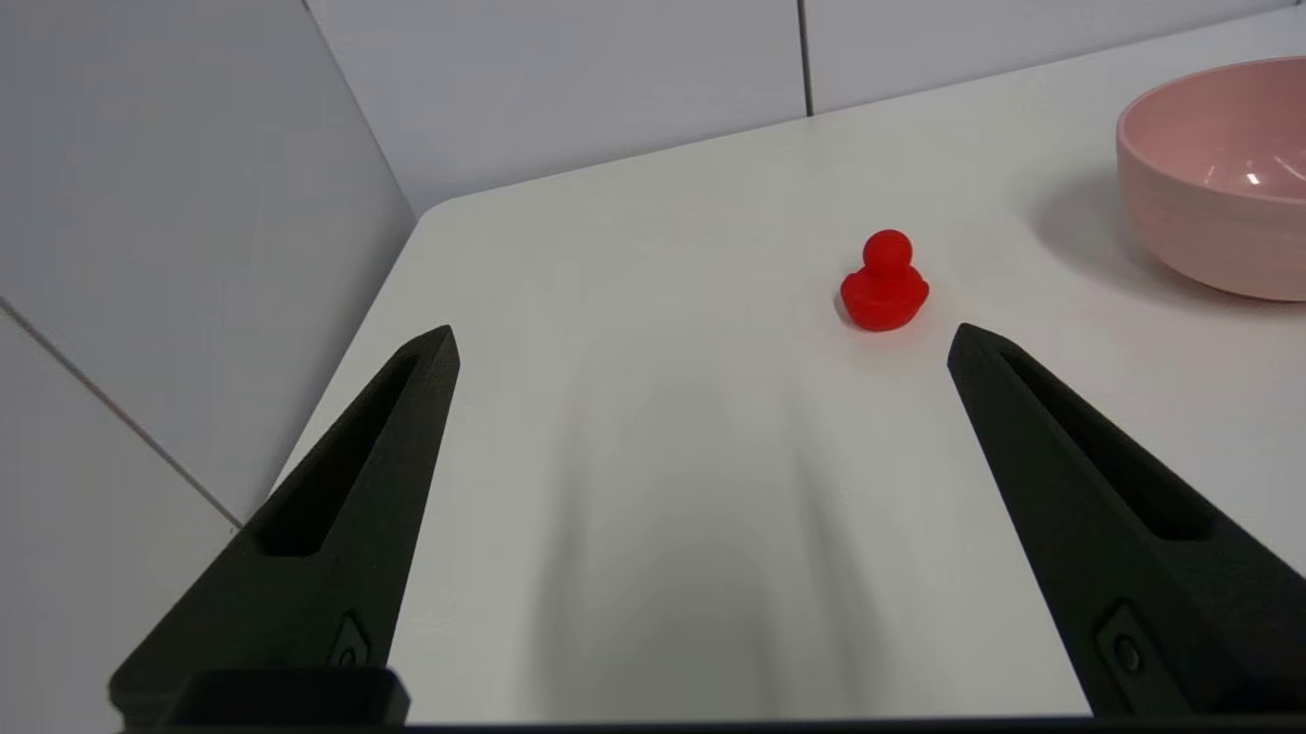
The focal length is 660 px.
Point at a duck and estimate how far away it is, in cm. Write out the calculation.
Location: (883, 282)
Endpoints: (862, 328), (911, 244)
Size in pixels = sqrt((911 - 862)^2 + (328 - 244)^2) = 97 px
Actual size: about 4.9 cm
Distance from the camera = focal length * actual size / size in pixels = 660 * 4.9 / 97 = 33.3 cm
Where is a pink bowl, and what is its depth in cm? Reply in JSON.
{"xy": [1214, 193], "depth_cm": 26.1}
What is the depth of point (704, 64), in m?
0.57
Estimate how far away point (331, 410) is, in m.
0.41
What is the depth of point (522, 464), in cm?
33.7
